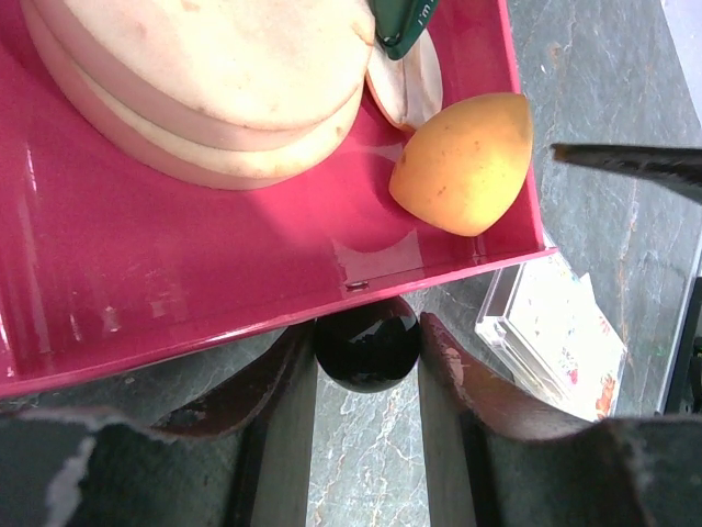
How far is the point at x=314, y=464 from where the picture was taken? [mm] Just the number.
165

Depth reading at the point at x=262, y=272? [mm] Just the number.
141

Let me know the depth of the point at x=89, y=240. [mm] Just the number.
113

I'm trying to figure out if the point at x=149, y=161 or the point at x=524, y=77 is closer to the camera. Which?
point at x=149, y=161

